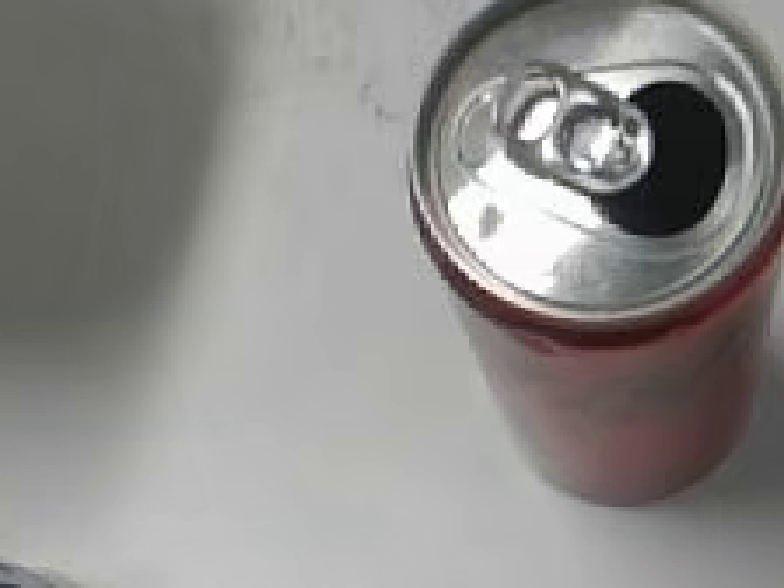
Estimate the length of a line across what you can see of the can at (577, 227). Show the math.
Actual span ≈ 5.2 cm
Edge pixels: (410, 191), (776, 272)
Span in the image = √((776 − 410)² + (272 − 191)²) = 375 px
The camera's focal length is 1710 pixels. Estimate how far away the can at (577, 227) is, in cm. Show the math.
Depth = focal length × actual span / span in the image = 1710 × 5.2 / 375 = 23.7 cm
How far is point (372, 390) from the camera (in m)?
0.379
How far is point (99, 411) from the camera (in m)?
0.384
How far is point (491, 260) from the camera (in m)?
0.237
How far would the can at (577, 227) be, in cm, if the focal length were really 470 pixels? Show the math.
Depth = focal length × actual span / span in the image = 470 × 5.2 / 375 = 6.5 cm
